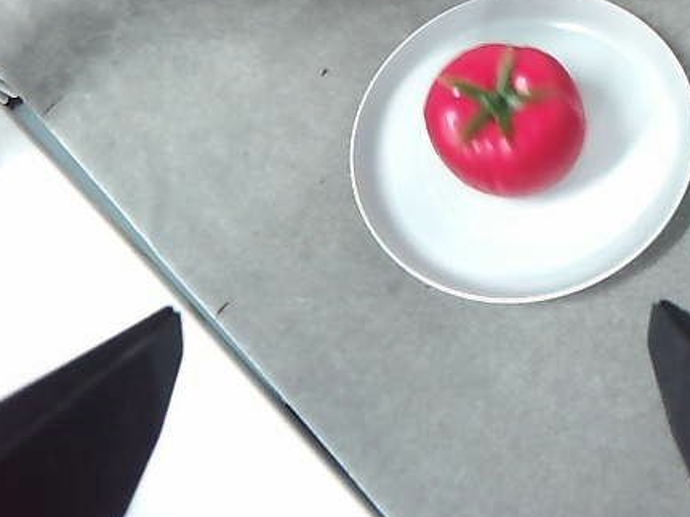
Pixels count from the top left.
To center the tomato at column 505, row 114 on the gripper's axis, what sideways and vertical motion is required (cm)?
Right 4.3 cm / down 3.6 cm
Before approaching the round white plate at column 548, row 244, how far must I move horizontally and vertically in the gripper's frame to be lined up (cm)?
Right 6.8 cm / down 10.6 cm
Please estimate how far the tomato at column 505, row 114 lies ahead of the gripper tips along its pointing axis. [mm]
227 mm
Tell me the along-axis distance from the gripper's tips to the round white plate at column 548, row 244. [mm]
225 mm
